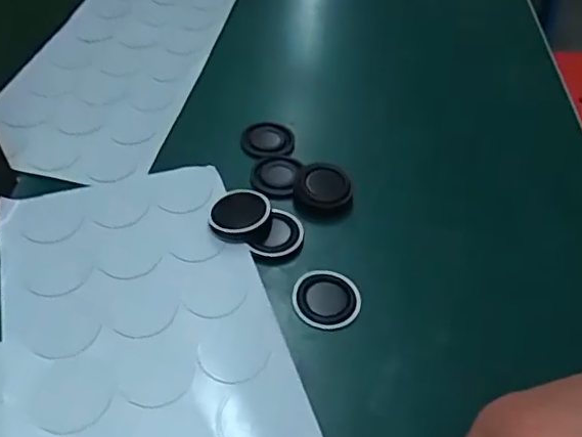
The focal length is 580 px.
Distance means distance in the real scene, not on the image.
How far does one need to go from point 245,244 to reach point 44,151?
0.548 ft

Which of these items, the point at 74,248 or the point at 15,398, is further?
the point at 74,248

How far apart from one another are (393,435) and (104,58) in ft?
1.26

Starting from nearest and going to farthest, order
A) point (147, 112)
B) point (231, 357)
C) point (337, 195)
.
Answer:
point (231, 357) → point (337, 195) → point (147, 112)

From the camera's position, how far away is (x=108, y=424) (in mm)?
276

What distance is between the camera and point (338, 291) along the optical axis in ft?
1.11

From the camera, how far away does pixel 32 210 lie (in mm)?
365

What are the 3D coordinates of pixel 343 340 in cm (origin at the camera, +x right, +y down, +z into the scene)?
(2.9, 6.7, 31.9)

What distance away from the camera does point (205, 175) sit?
1.285 feet

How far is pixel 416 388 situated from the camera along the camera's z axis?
11.75 inches

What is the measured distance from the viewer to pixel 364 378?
0.992 ft

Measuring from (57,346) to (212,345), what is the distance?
81 millimetres

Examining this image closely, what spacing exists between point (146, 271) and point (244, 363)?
3.36 inches

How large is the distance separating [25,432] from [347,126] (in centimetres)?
57.6

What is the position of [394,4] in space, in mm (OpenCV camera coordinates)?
(133, -276, 743)

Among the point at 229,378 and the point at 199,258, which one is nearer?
the point at 229,378

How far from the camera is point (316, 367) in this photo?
11.97 inches

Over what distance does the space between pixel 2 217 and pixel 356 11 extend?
1.790 feet

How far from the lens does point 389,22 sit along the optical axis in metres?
0.76

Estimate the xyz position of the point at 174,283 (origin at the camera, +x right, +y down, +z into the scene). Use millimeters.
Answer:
(-68, 38, 337)

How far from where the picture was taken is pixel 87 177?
15.41 inches

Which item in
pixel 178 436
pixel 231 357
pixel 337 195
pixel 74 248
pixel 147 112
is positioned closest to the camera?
pixel 178 436

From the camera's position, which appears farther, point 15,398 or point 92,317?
point 92,317
